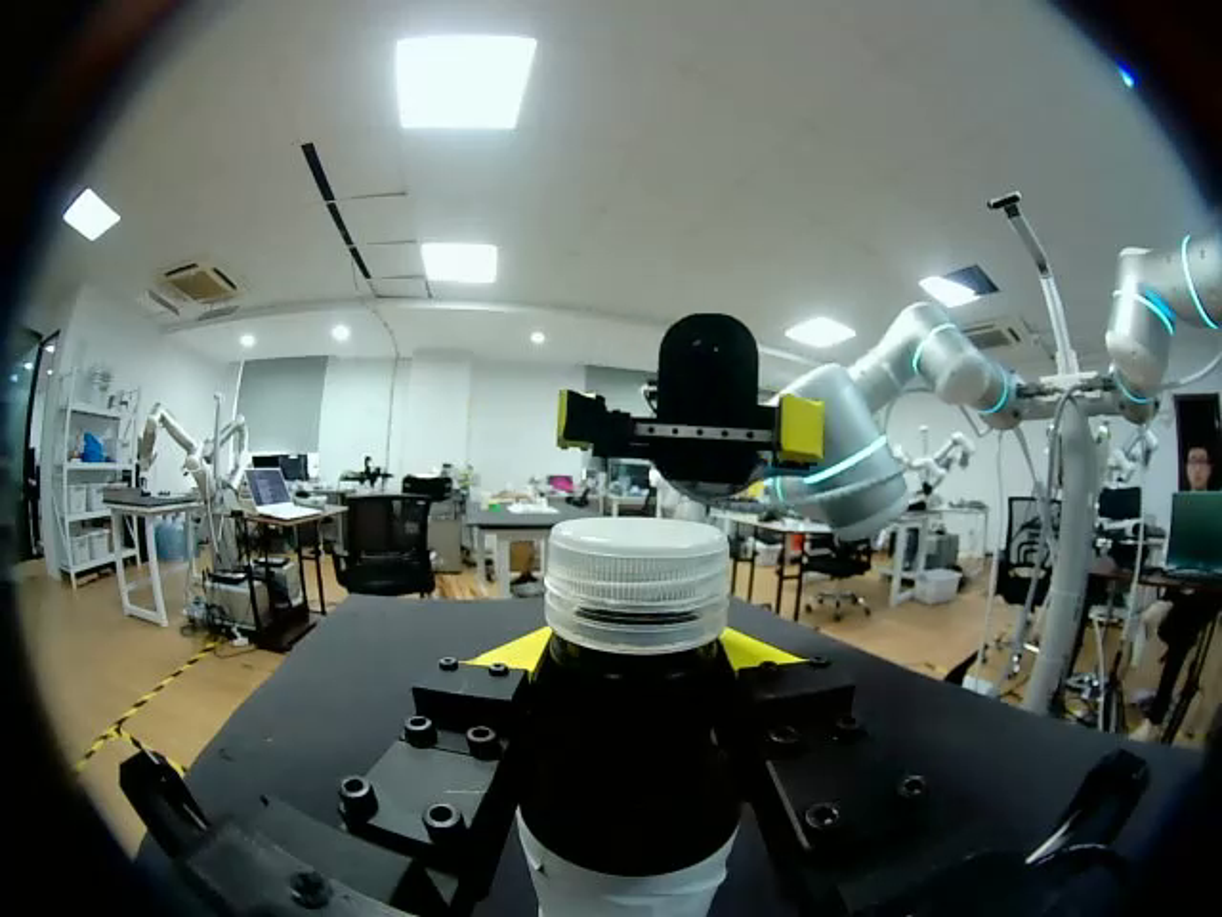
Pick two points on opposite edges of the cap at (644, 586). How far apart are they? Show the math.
Real span ≈ 4.2 cm
Endpoints: (547, 586), (728, 586)
Span in the image = 728 − 547 = 181 px
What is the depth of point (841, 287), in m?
2.335
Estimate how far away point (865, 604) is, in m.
2.735
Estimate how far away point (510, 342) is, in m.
3.338
